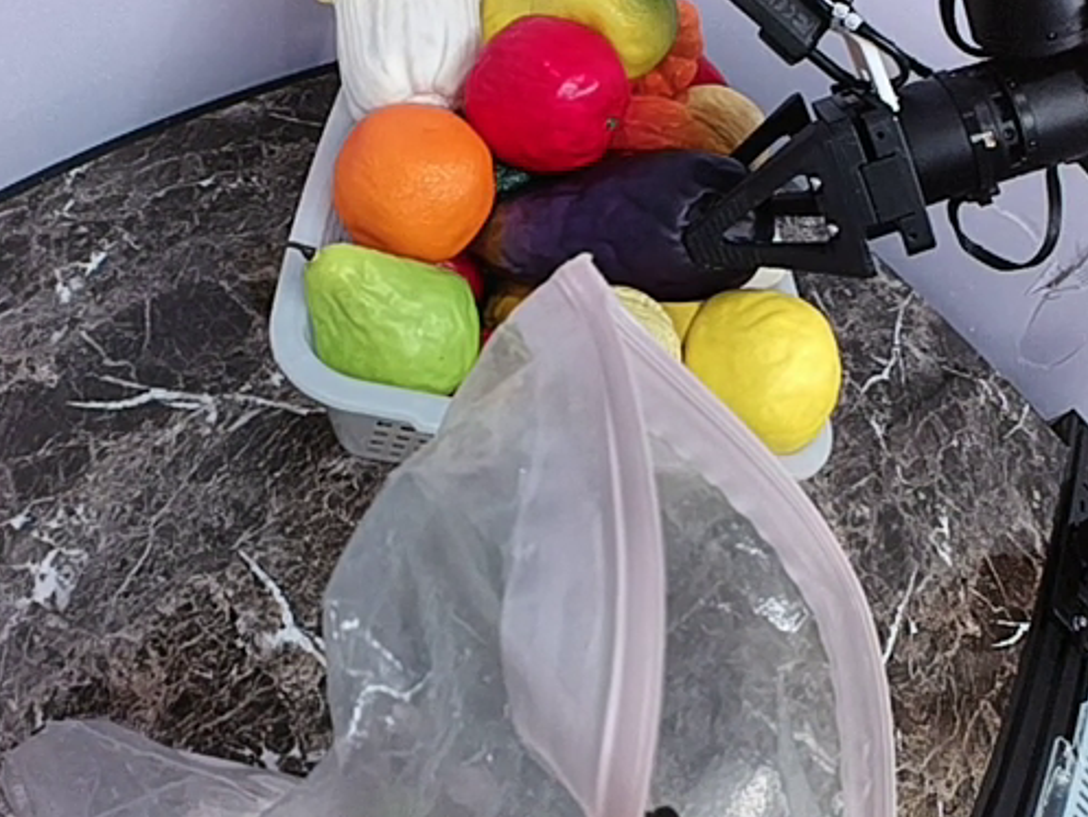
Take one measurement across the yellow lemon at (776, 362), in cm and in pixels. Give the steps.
Actual size ≈ 7.4 cm
Edge pixels: (713, 298), (829, 415)
Apparent size = sqrt((829 - 713)^2 + (415 - 298)^2) = 165 px
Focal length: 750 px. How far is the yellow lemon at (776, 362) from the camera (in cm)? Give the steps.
Depth = focal length * actual size / apparent size = 750 * 7.4 / 165 = 33.6 cm
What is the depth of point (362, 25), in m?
0.31
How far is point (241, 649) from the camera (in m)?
0.29
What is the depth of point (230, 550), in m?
0.31
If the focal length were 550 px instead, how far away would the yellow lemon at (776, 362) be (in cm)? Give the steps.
Depth = focal length * actual size / apparent size = 550 * 7.4 / 165 = 24.7 cm
